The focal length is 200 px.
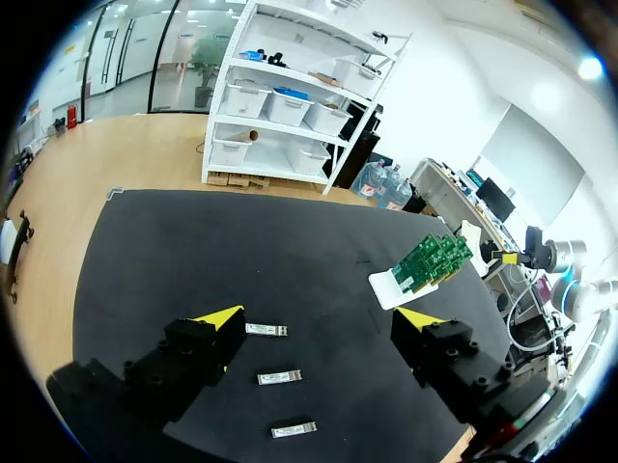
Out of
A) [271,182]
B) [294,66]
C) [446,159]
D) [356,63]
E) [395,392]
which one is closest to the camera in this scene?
[395,392]

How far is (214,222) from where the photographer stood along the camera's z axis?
0.33m

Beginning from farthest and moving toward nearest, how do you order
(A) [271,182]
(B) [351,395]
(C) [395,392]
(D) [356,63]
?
(A) [271,182]
(D) [356,63]
(C) [395,392]
(B) [351,395]

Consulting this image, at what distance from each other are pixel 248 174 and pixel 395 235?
1391 millimetres

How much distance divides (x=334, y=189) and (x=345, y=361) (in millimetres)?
2005

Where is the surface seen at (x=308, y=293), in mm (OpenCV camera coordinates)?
(-16, 94, 322)

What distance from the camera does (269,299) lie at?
28.7 cm

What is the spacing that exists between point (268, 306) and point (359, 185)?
7.010ft

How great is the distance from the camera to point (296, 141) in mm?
1701

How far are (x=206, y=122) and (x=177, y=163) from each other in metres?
1.13

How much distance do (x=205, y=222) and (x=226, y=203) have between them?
6.9cm

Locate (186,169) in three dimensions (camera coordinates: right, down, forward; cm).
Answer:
(-113.0, -57.2, 141.4)

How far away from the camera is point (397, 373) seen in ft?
0.89

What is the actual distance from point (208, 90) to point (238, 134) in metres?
2.04

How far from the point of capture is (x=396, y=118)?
200.8cm

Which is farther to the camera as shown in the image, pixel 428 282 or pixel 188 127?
pixel 188 127

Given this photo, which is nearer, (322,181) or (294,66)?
(294,66)

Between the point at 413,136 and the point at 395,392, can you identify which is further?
the point at 413,136

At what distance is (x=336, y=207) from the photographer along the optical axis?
0.52 meters

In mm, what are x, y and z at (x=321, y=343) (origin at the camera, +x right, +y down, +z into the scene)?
(4, 159, 270)

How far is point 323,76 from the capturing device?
3.543 ft

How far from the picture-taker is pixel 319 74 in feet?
3.56

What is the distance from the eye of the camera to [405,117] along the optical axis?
200.6 centimetres
